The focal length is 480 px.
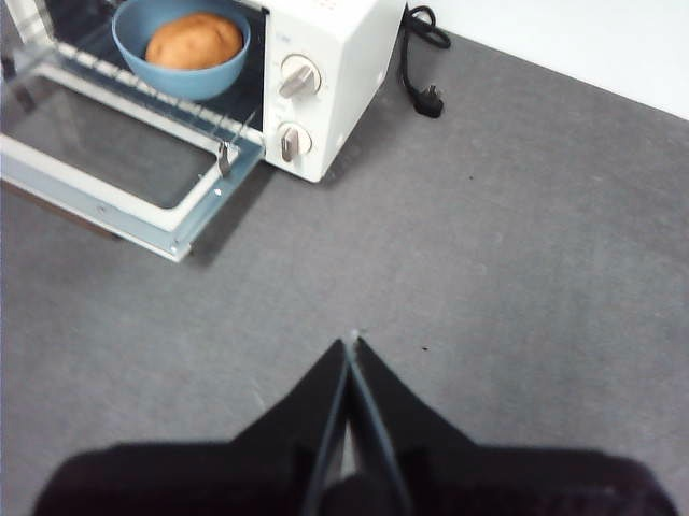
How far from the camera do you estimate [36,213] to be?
0.474 meters

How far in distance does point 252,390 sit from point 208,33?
12.62 inches

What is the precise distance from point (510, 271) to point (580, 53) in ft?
1.322

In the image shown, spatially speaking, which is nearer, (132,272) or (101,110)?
(132,272)

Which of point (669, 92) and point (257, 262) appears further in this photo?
point (669, 92)

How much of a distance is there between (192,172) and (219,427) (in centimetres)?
27.6

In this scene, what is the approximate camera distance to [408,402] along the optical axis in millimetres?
94

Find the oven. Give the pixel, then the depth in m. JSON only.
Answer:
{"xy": [324, 65], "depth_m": 0.400}

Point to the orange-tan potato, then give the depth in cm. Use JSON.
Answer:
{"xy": [195, 40], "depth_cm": 43.5}

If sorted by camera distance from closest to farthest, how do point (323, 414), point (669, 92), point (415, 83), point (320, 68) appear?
point (323, 414)
point (320, 68)
point (415, 83)
point (669, 92)

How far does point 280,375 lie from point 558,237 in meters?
0.368

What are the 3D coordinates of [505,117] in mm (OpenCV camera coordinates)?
(213, -194, 681)

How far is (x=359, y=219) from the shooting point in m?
0.542

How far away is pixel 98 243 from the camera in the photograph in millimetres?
470

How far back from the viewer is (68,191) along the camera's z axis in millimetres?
449

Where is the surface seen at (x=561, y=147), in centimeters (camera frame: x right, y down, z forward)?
(28.6, -14.9, 66.9)

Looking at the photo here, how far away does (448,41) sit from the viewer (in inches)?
29.04

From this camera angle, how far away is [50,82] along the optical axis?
0.560 m

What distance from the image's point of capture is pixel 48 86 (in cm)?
55.7
